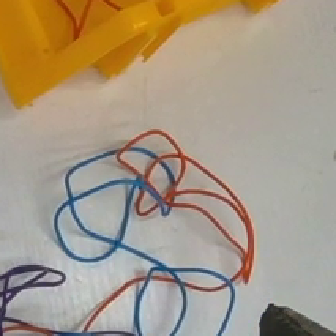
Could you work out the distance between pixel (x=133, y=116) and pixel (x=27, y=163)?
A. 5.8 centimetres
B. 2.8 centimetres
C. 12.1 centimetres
A
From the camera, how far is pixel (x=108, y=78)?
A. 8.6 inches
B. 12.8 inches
B
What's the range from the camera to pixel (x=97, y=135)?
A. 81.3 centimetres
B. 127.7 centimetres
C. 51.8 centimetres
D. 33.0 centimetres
D
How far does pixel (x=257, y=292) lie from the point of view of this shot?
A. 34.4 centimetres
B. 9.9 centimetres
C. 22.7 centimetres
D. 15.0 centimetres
A
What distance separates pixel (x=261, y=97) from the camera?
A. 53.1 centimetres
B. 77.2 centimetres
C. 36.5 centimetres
C
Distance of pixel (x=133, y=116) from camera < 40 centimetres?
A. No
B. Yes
B
